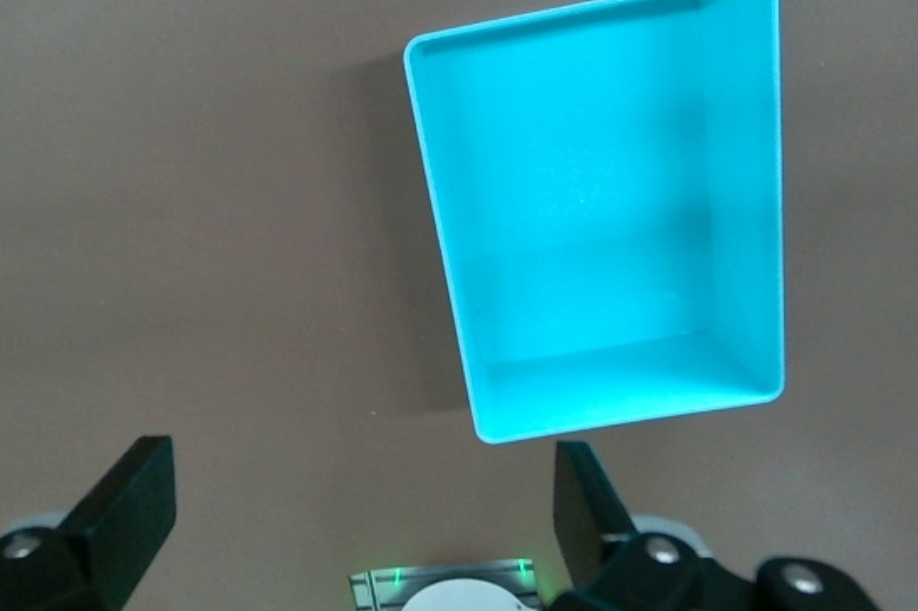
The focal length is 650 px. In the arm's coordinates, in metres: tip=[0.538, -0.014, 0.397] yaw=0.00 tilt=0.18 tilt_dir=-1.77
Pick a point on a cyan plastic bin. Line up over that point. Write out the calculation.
Cyan plastic bin: at (601, 150)
Going straight down, the gripper lands at: (412, 152)
Gap right in the picture ≈ 0.157 m
Gap up in the picture ≈ 0.001 m
Picture right, in the arm's axes = (cos(yaw), sin(yaw)) = (cos(0.00), sin(0.00)) = (1.000, 0.000)
Picture up, in the arm's axes = (-sin(yaw), cos(yaw)) = (0.000, 1.000)
Move = gap right × picture right + gap up × picture up = 0.157 × (1.000, 0.000) + 0.001 × (0.000, 1.000) = (0.157, 0.001) m
Target = tip + move = (0.538, -0.014) + (0.157, 0.001) = (0.695, -0.013) m
Length of the move = √(0.157² + 0.001²) = 0.157 m
Lined up before the move (within 0.02 m)? 0.157 ≥ 0.02, so no
